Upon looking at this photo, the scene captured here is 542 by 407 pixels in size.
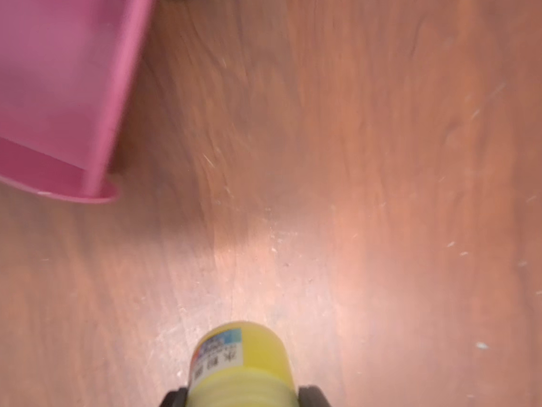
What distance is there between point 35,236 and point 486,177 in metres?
0.24

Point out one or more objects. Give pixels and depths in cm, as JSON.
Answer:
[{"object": "tabletop", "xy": [437, 171], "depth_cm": 18.5}, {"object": "yellow paint can", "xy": [239, 363], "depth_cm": 7.8}]

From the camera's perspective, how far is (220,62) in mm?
159

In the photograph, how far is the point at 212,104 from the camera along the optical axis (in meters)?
0.16

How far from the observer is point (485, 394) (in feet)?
0.69

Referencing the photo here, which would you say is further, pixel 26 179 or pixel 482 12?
pixel 482 12

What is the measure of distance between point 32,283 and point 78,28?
121 millimetres

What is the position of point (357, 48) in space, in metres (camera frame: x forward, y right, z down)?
(0.169, 0.043, -0.073)

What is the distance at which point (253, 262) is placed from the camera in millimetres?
175

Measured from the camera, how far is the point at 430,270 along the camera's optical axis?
19.2 cm

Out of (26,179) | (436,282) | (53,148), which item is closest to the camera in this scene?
(26,179)

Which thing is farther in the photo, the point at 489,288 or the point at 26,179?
the point at 489,288

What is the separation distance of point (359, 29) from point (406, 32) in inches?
0.97

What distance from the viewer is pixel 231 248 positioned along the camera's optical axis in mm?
172

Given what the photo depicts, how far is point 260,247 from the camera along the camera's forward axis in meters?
0.17

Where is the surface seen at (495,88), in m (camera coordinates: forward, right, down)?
(0.183, 0.119, -0.057)

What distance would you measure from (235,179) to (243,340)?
95 millimetres

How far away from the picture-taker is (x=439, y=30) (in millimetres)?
174
